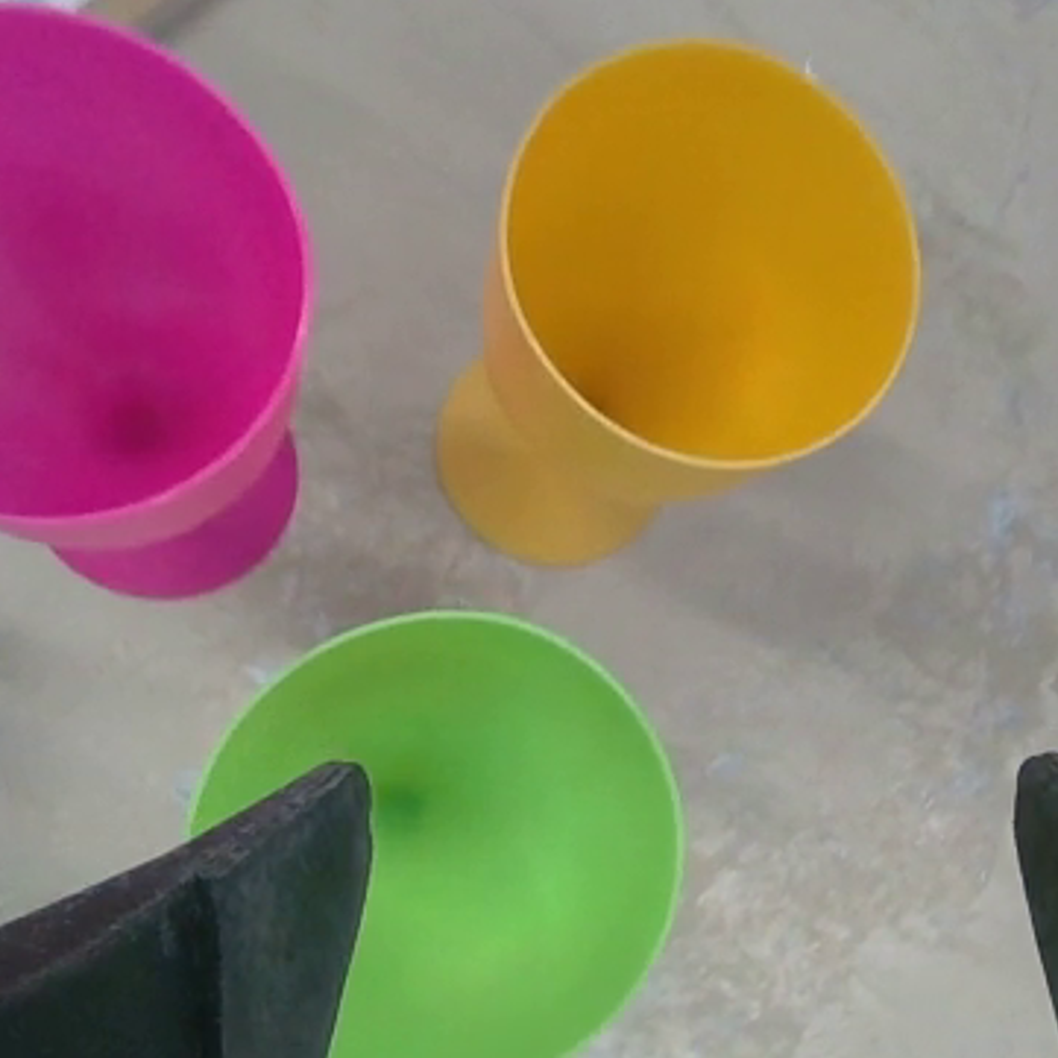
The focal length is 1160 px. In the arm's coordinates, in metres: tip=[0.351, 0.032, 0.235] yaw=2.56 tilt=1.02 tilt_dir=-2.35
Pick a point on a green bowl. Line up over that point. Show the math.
Green bowl: at (526, 789)
Spot straight below the gripper: (533, 769)
Error right in the picture: about 0.001 m
Error up in the picture: about -0.005 m
Picture right, in the arm's axes = (cos(yaw), sin(yaw)) = (cos(2.56), sin(2.56)) = (-0.836, 0.549)
Picture up, in the arm's axes = (-sin(yaw), cos(yaw)) = (-0.549, -0.836)
Move = error right * picture right + error up * picture up = 0.001 * (-0.836, 0.549) + (-0.005) * (-0.549, -0.836) = (0.002, 0.005) m
New position = tip + move = (0.351, 0.032) + (0.002, 0.005) = (0.353, 0.037) m
Distance to move = sqrt(0.002^2 + 0.005^2) = 0.005 m
Lined up before the move (within 0.02 m)? 0.005 < 0.02, so yes
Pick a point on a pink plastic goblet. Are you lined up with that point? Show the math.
Pink plastic goblet: at (21, 276)
Spot straight below the gripper: (533, 769)
Error right in the picture: about -0.105 m
Error up in the picture: about 0.100 m
Picture right, in the arm's axes = (cos(yaw), sin(yaw)) = (cos(2.56), sin(2.56)) = (-0.836, 0.549)
Picture up, in the arm's axes = (-sin(yaw), cos(yaw)) = (-0.549, -0.836)
Move = error right * picture right + error up * picture up = -0.105 * (-0.836, 0.549) + 0.100 * (-0.549, -0.836) = (0.033, -0.141) m
New position = tip + move = (0.351, 0.032) + (0.033, -0.141) = (0.384, -0.109) m
Distance to move = sqrt(0.033^2 + (-0.141)^2) = 0.145 m
Lined up (within 0.02 m)? 0.145 >= 0.02, so no
